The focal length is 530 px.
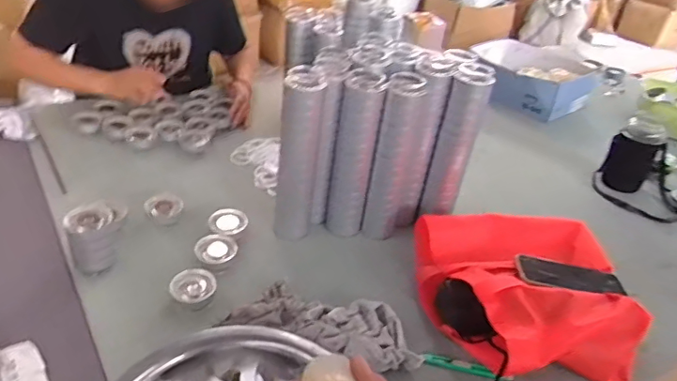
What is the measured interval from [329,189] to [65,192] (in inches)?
19.12

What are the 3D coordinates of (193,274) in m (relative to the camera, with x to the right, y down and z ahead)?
(-0.214, 0.125, 0.785)

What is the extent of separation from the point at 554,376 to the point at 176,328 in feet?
1.714

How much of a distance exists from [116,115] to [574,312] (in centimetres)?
97.5

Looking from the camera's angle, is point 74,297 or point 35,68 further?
point 35,68

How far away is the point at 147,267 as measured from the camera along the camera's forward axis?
33.42 inches

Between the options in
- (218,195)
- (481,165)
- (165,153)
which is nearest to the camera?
(218,195)

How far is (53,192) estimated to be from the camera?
3.170 feet

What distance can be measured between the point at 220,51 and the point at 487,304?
102.2 centimetres

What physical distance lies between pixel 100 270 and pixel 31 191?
0.875ft

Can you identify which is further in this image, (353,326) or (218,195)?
(218,195)

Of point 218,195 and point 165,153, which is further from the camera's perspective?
point 165,153

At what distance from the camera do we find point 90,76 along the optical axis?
3.739 ft

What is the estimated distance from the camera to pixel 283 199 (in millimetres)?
924

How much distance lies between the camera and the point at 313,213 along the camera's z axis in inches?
37.32

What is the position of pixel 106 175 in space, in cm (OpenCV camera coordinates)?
(-45.1, -2.8, 103.2)

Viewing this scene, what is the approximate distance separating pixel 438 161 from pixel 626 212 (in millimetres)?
411

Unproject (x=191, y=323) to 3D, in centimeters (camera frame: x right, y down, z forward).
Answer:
(-21.1, 19.1, 75.9)

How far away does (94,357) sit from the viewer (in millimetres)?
693

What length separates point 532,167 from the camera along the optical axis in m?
1.174

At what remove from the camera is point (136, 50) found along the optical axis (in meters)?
1.234

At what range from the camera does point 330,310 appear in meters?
0.768

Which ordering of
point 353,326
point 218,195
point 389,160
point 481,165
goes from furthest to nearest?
point 481,165 > point 218,195 > point 389,160 > point 353,326
